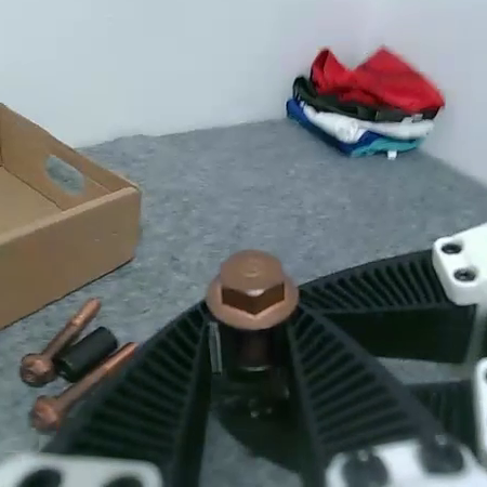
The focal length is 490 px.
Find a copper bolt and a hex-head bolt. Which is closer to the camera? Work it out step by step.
Copper bolt: pixel (37, 370), depth ≈ 27.5 cm
Hex-head bolt: pixel (251, 297), depth ≈ 11.4 cm
Depths: 11.4 < 27.5
Answer: hex-head bolt
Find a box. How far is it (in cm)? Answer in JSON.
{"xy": [33, 240], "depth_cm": 29.2}
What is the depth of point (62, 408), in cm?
25.9
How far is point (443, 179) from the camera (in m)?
0.661
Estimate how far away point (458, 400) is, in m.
0.111
